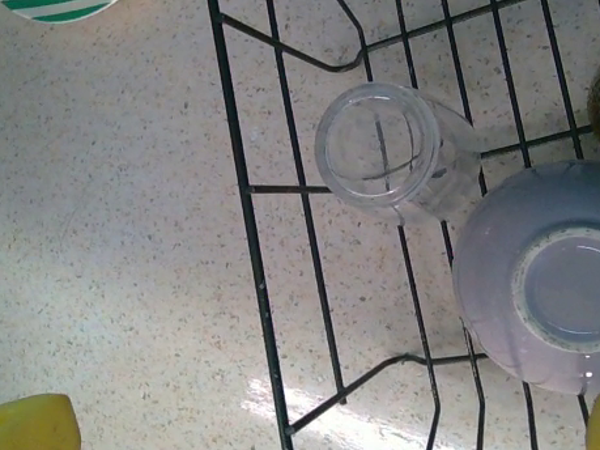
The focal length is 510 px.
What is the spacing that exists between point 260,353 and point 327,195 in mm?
121

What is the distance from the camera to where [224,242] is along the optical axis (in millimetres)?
375

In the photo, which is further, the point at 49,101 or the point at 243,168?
the point at 49,101

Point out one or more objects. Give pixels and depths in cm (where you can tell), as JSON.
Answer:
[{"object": "upturned lavender cup", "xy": [579, 279], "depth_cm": 19.8}, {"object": "black dish rack", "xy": [246, 189], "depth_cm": 23.4}, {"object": "clear glass", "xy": [394, 152]}]

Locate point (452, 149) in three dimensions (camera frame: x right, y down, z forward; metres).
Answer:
(0.069, -0.034, 0.228)

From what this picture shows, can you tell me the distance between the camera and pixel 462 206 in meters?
0.302

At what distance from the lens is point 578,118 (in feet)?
0.909

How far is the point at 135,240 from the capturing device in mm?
409

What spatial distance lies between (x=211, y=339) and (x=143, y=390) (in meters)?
0.078

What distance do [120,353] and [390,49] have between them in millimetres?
308

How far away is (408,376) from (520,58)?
20.2 centimetres

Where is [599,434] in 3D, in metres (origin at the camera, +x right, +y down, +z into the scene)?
(0.054, 0.038, 0.088)

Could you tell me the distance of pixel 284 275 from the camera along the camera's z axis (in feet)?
1.162

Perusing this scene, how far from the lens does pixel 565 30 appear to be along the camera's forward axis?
0.281 m

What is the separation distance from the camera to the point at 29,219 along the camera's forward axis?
18.11 inches

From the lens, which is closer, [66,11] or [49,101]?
[66,11]

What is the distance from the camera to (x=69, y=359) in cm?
43.8

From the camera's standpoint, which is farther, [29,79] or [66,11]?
[29,79]
